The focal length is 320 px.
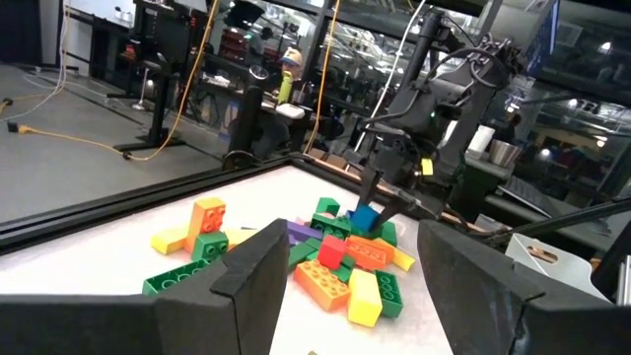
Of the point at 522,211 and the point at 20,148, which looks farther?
the point at 20,148

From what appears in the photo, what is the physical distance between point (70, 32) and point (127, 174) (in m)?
2.57

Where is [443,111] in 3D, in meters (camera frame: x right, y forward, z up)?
(0.193, 0.491, 0.107)

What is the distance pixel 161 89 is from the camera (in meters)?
2.49

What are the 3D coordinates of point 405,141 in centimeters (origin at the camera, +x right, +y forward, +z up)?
(12.9, 47.2, 5.9)

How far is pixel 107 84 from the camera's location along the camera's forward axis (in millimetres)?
3806

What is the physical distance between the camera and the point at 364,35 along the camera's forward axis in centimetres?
313.9

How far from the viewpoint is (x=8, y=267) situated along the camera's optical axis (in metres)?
0.28

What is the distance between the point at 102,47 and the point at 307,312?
4487mm

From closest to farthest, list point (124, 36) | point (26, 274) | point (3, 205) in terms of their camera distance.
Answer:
point (26, 274) < point (3, 205) < point (124, 36)

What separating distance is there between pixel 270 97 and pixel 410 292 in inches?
74.10

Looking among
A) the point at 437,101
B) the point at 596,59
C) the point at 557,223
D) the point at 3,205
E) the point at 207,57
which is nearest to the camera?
the point at 437,101

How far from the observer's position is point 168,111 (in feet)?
10.52

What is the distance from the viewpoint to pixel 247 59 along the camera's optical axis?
3.28 meters

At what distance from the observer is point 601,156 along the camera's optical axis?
3120 mm

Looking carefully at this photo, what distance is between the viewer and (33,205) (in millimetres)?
1589

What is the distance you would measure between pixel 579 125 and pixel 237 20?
3.59m

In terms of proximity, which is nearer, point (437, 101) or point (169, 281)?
point (169, 281)

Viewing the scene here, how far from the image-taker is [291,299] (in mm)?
357

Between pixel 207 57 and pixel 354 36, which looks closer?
pixel 207 57

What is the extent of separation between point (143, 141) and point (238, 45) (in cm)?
135.4

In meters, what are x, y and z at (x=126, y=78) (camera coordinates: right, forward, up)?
(-2.230, 3.681, 1.196)

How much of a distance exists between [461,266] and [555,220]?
2.718ft
